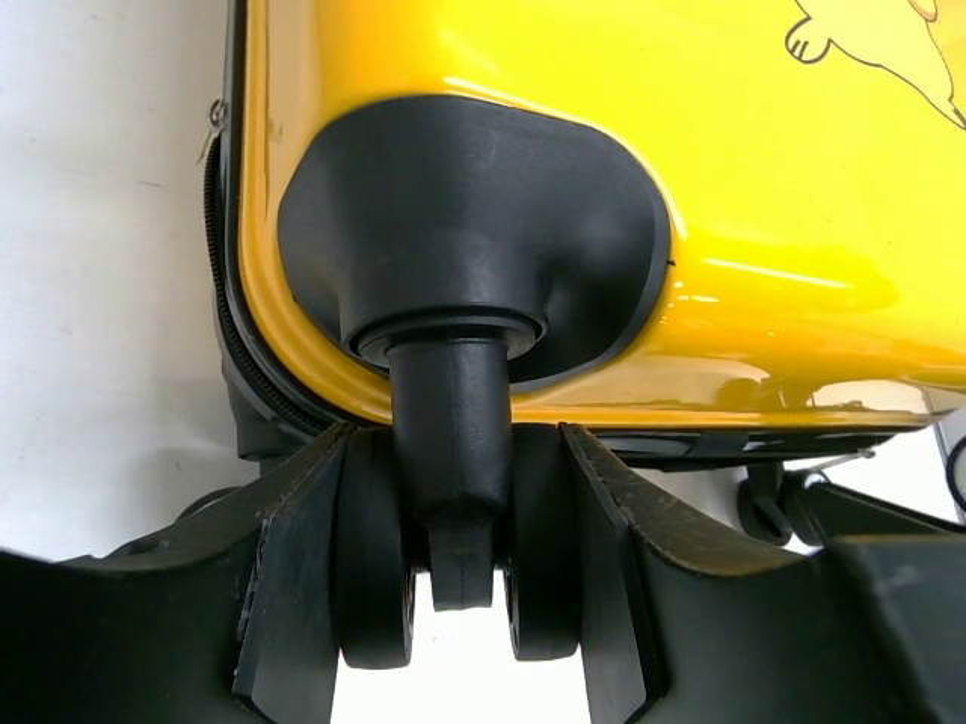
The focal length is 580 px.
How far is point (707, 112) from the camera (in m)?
0.138
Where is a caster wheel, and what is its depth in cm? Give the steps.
Location: (373, 584)
Endpoints: (374, 430), (374, 668)
Size in the image = 668 − 430 = 238 px
True size ≈ 4.7 cm
Distance = focal length × true size ÷ size in the image = 580 × 4.7 ÷ 238 = 11.5 cm
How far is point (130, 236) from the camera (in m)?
0.280
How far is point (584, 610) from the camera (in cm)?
11.6
